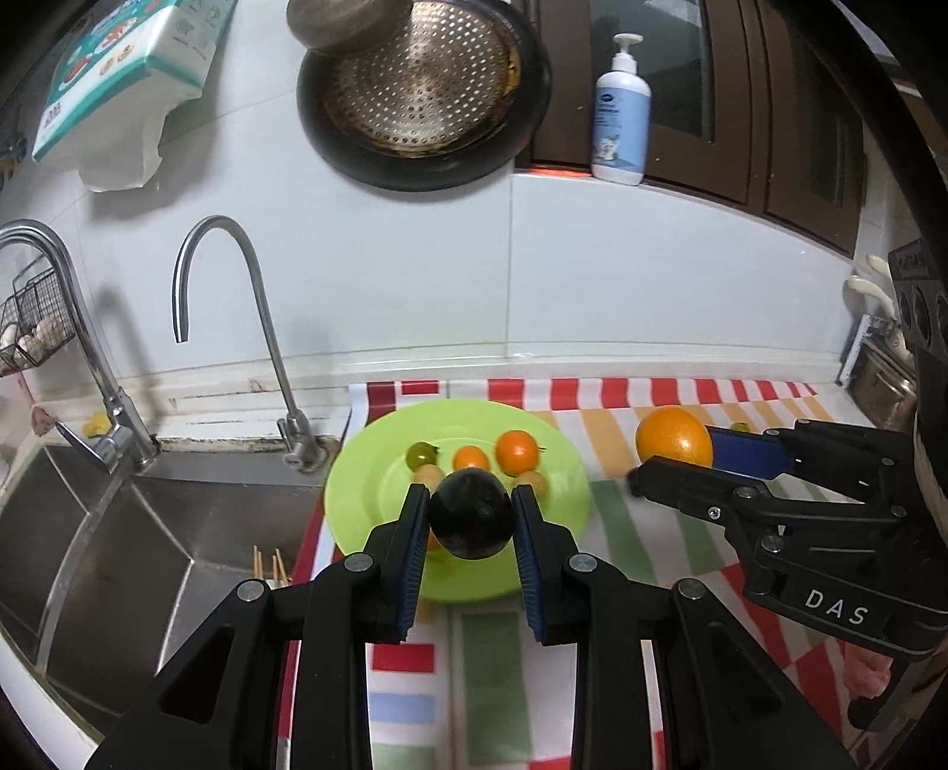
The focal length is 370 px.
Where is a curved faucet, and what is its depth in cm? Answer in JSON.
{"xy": [304, 455], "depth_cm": 32.2}
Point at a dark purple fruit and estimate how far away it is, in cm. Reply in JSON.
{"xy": [468, 509], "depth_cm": 10.6}
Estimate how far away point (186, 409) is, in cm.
39.8
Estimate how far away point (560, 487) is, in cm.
29.4
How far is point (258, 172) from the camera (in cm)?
26.4
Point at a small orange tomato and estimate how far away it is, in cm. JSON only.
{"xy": [518, 453], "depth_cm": 29.7}
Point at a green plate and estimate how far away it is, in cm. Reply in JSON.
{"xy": [367, 487], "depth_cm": 30.0}
